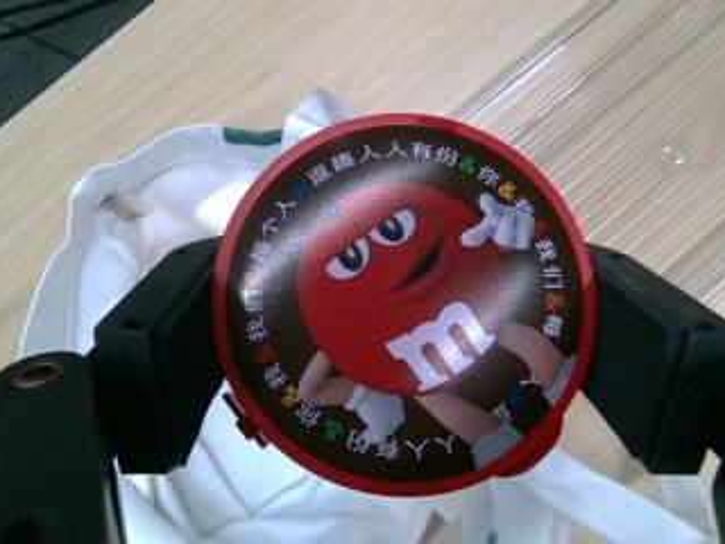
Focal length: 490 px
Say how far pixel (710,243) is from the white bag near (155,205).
Estimated: 34.0 cm.
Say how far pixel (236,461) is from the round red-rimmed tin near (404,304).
Estimated: 26.0 cm.
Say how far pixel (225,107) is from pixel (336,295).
Estimated: 30.9 cm.
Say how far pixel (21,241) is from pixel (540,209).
Estimated: 39.0 cm.
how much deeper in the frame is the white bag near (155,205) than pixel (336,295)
Roughly 22.4 cm farther from the camera.
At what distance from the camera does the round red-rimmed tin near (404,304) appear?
8.6 cm, roughly.
